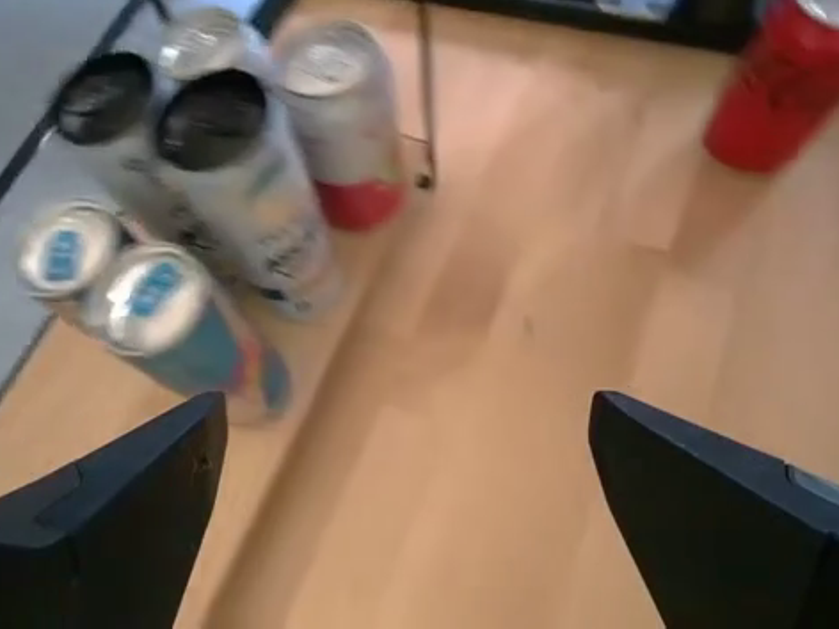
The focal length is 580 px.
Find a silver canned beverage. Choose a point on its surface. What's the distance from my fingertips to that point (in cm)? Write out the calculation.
Where the fingertips would meet: pixel (401, 415), depth: about 11.0 cm
Silver canned beverage: pixel (226, 146), depth: about 23.6 cm
Forward = object depth - fingertip depth = 23.6 - 11.0 = 12.6 cm
Right of the fingertips: about -6.0 cm
Down from the fingertips: about -8.8 cm
Total distance = sqrt(forward^2 + right^2 + down^2) = sqrt(12.6^2 + (-6.0)^2 + (-8.8)^2) = 16.5 cm
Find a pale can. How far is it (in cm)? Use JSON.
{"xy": [336, 77], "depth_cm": 28.6}
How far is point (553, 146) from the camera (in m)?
0.44
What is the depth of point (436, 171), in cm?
44.5
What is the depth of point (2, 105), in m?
1.83
